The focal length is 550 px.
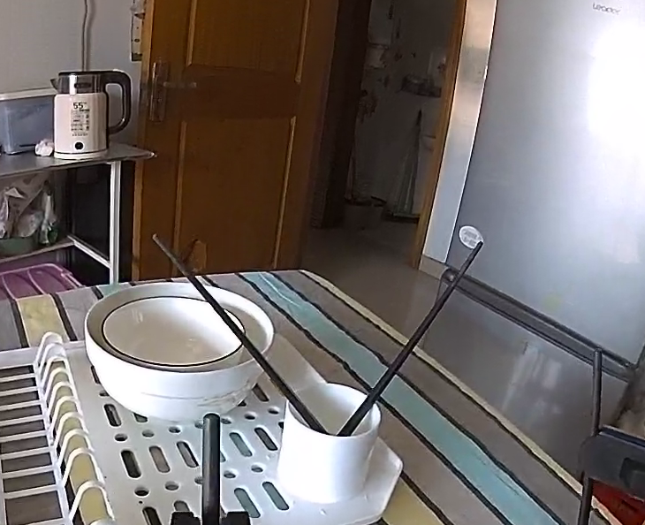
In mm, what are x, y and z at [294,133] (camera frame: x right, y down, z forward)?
(-90, -487, 2020)

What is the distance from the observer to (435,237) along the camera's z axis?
126.86 inches

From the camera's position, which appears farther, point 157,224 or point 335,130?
point 335,130

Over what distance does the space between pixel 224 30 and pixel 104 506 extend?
5.297 ft

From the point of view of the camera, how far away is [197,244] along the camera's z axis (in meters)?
1.835

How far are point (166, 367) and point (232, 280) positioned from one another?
368 millimetres

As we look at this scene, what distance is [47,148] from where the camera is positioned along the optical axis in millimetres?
1333

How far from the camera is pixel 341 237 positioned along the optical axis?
3.538m

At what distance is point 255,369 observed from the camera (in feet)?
1.349

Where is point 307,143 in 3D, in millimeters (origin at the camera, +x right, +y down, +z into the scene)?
(-47, -464, 2088)

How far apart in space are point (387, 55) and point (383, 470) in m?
3.852

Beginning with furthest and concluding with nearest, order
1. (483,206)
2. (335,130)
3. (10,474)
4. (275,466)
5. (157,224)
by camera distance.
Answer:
(335,130) > (157,224) > (483,206) > (275,466) > (10,474)

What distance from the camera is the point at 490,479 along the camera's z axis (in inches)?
17.40

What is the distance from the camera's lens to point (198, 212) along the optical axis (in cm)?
178.9

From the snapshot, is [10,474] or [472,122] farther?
[472,122]

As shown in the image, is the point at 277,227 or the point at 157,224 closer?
the point at 157,224

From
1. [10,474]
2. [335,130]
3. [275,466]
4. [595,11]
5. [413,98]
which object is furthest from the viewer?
[413,98]

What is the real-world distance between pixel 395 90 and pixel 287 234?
225.0 cm

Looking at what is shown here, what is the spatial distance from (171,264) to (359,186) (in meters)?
2.321

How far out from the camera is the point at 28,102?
1.343 meters

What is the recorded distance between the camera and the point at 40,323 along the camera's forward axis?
0.534 m

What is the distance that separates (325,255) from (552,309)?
2.132m

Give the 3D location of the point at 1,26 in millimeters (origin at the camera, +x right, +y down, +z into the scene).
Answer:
(-929, -803, 1379)
